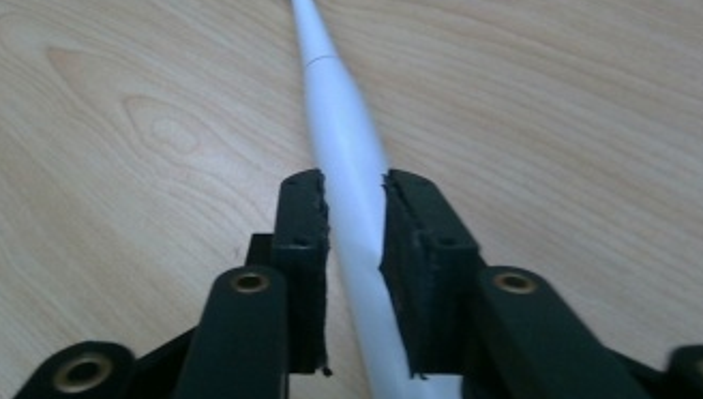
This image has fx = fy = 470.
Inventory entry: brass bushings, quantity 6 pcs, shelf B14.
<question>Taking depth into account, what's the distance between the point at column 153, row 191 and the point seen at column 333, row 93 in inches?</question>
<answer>3.1 inches</answer>
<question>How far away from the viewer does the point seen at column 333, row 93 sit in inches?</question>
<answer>6.7 inches</answer>
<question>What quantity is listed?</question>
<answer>The listed quantity is 6 pcs.</answer>
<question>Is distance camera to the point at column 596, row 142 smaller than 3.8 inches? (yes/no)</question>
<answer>No</answer>
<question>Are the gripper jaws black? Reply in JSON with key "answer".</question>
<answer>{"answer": "yes"}</answer>
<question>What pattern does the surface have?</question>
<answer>Light wood grain</answer>
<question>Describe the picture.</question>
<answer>A smooth, tapered white object lies on a light wood-grain surface between the two black jaws of a gripper.</answer>
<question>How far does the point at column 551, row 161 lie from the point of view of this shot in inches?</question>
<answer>6.8 inches</answer>
